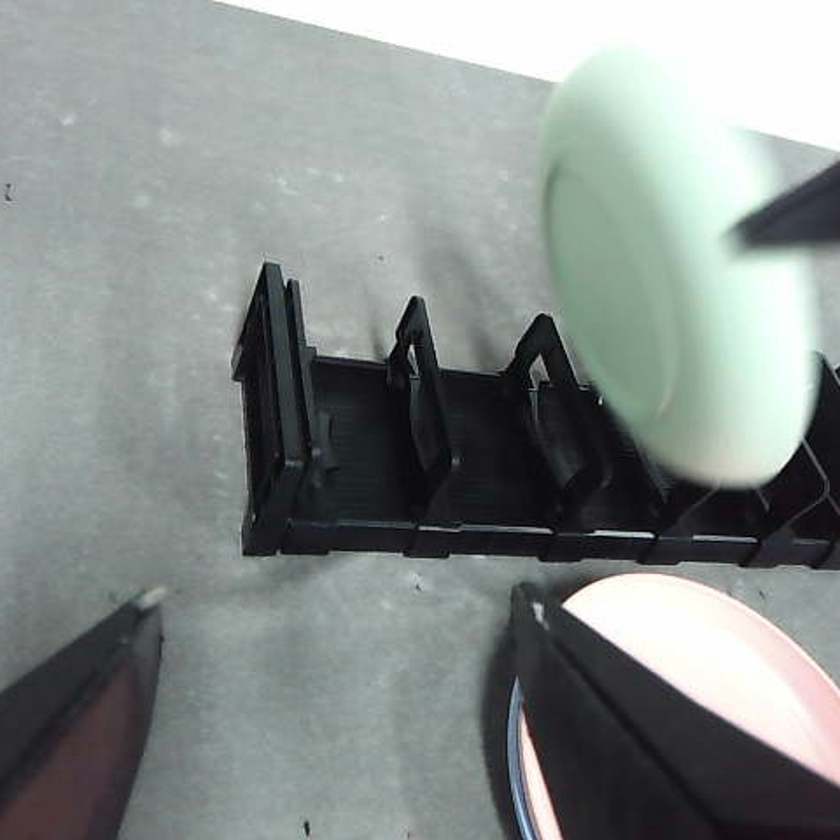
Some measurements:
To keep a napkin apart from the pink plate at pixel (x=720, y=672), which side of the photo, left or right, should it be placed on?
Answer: left
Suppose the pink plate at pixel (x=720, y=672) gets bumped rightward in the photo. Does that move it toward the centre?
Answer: no
